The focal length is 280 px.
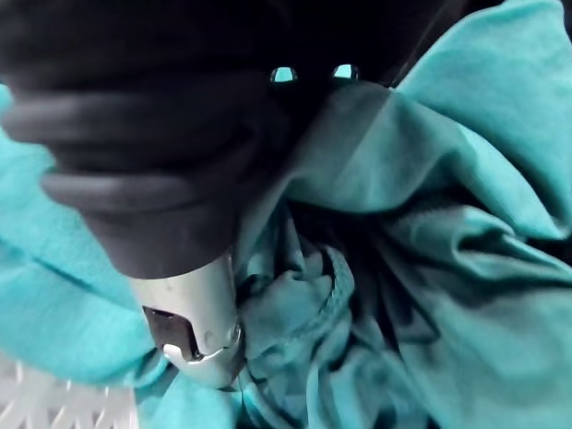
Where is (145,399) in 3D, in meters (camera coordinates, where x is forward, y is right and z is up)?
(0.102, -0.053, -0.070)

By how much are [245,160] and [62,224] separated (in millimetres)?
57

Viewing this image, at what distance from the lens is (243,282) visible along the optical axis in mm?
85

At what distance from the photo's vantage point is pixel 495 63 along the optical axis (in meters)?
0.07

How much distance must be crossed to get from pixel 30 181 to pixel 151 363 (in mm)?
71

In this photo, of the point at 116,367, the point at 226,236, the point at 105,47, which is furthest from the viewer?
the point at 116,367

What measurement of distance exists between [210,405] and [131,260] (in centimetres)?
7.0

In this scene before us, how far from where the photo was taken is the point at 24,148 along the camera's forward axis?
0.08m

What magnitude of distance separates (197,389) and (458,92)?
0.13m

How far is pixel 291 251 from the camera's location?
0.276 ft

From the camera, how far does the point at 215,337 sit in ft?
0.23

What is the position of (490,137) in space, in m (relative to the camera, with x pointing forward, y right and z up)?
(0.078, 0.056, 0.021)

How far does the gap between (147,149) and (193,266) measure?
1.04 inches

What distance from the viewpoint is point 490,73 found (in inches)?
2.92

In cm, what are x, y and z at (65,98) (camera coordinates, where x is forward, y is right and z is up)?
(4.2, -3.4, 1.8)

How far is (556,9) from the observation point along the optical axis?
70mm

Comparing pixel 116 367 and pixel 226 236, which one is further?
pixel 116 367

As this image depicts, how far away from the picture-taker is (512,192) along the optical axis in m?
0.07

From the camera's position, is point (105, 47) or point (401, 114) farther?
point (401, 114)

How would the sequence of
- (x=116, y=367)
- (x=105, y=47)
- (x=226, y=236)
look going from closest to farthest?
(x=105, y=47) → (x=226, y=236) → (x=116, y=367)

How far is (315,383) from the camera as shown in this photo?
9.1 cm

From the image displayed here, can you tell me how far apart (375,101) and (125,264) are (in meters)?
0.07

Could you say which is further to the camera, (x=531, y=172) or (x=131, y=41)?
(x=531, y=172)
